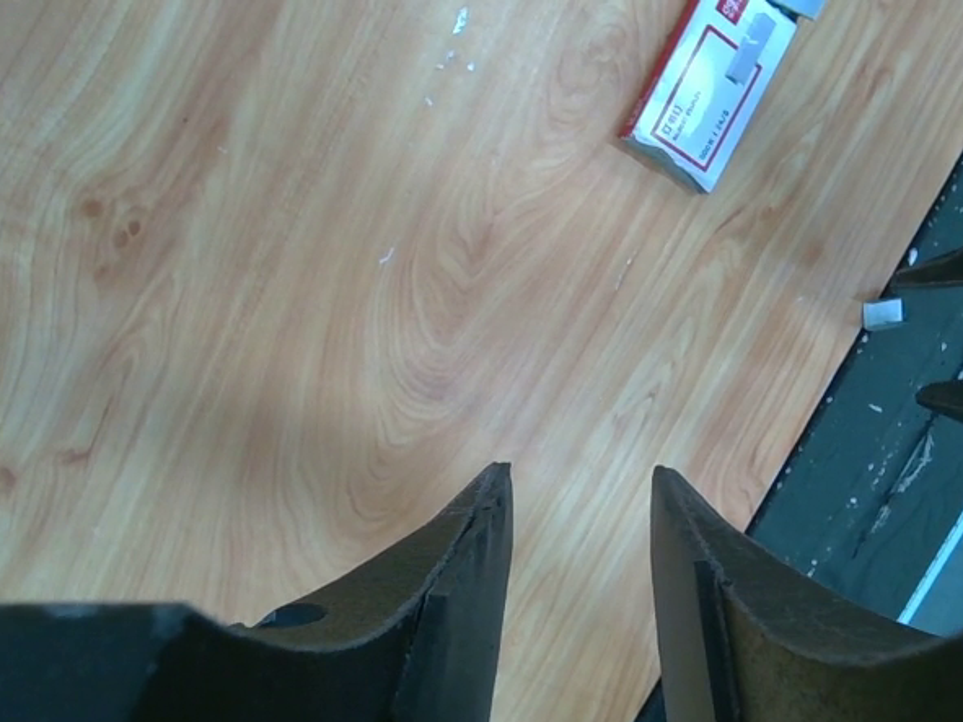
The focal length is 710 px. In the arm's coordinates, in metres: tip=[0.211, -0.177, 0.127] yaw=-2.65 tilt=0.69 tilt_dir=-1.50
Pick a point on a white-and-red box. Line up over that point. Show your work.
White-and-red box: at (729, 39)
Where the gripper would land: (475, 360)
Gap right in the image: about 0.091 m
Gap up in the image: about 0.112 m
Image right, in the arm's axes = (cos(yaw), sin(yaw)) = (cos(-2.65), sin(-2.65)) = (-0.882, -0.472)
Image up, in the arm's axes = (-sin(yaw), cos(yaw)) = (0.472, -0.882)
Move = gap right * image right + gap up * image up = 0.091 * (-0.882, -0.472) + 0.112 * (0.472, -0.882) = (-0.027, -0.142) m
Target = tip + move = (0.211, -0.177) + (-0.027, -0.142) = (0.184, -0.319) m
Length of the move = sqrt((-0.027)^2 + (-0.142)^2) = 0.145 m
Lined up already (within 0.02 m)? 0.145 >= 0.02, so no
